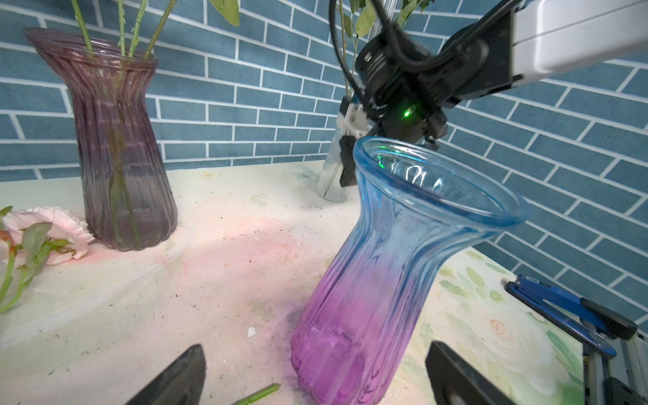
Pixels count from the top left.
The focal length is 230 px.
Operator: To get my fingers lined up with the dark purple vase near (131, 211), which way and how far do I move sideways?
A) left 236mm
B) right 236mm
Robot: A)
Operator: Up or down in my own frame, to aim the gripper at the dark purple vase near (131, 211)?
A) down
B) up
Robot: A)
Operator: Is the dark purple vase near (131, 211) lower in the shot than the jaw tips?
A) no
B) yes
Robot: A)
